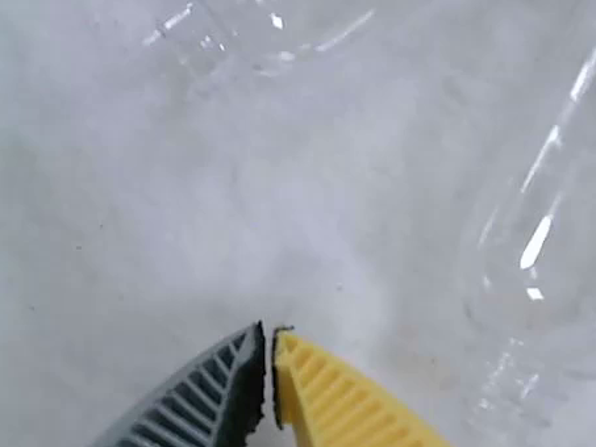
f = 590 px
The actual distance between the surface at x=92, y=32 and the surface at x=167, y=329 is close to 0.086 m.
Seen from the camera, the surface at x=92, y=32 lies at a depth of 0.171 m.
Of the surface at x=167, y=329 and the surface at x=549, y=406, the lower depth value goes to the surface at x=549, y=406.
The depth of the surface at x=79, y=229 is 0.162 m.
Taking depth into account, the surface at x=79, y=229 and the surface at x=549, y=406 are 0.124 m apart.
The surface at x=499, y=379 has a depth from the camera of 0.125 m.
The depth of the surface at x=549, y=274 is 0.126 m.
